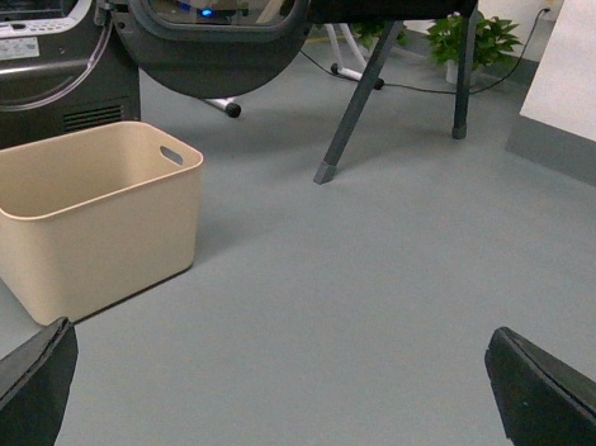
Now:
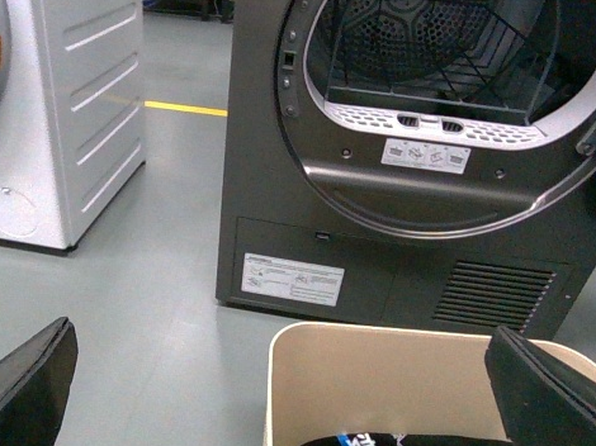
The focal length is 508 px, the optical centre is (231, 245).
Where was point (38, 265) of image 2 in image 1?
hidden
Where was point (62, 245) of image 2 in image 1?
hidden
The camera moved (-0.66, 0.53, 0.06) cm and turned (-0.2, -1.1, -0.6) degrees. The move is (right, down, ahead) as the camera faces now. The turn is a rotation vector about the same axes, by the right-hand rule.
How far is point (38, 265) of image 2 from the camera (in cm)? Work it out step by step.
Match in image 1: hidden, so can't triangulate
Depth by eye ~ 108.2 cm
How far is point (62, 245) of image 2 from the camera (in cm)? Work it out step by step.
Match in image 1: hidden, so can't triangulate
Depth by eye ~ 104.8 cm
